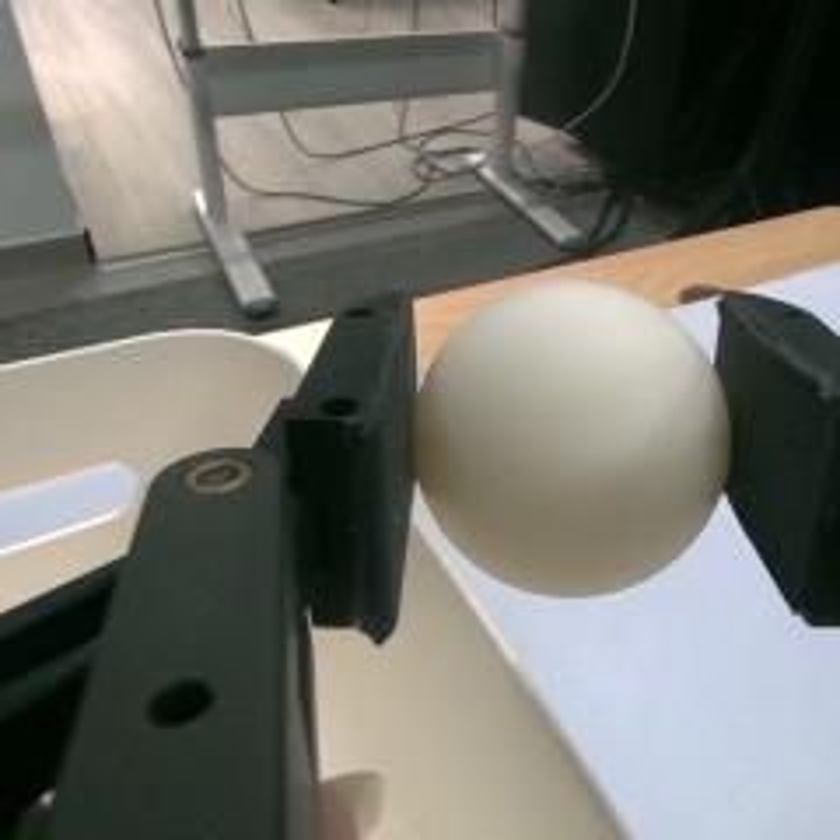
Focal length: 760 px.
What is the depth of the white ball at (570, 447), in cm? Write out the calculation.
True size ≈ 4.5 cm
Edges: (570, 285), (570, 593)
Size in the image = 593 − 285 = 308 px
Depth = focal length × true size / size in the image = 760 × 4.5 / 308 = 11.1 cm
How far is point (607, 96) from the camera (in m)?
1.960
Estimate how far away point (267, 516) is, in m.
0.071
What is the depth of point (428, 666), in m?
0.187
